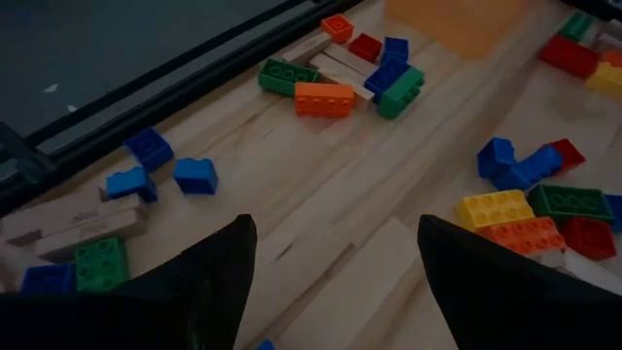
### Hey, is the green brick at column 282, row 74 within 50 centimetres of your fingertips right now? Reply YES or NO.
YES.

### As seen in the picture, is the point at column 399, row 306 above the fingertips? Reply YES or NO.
NO.

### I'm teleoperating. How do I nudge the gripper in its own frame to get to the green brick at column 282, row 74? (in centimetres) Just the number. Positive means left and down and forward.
[4.8, -4.4, 29.8]

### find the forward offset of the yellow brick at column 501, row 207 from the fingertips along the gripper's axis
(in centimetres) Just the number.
17.8

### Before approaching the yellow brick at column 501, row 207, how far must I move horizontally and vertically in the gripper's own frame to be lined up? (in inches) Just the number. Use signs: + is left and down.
[-6.8, 2.9]

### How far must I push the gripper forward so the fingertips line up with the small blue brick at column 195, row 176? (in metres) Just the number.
0.168

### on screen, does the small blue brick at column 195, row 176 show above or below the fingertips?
Above.

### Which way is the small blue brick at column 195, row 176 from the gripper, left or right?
left

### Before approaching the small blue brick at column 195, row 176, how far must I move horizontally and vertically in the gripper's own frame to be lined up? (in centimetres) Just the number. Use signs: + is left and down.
[11.6, 3.9]

